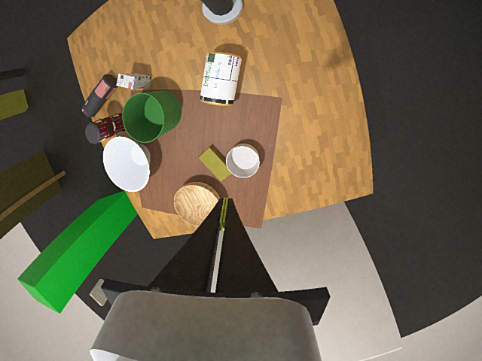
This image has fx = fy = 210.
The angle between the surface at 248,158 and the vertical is 90 degrees.
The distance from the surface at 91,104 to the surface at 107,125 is 121 mm.
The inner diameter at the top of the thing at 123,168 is 146 mm.
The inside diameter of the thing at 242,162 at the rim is 76 mm.
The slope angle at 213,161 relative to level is 0 degrees.
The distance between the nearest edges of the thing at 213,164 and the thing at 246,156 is 6 mm.
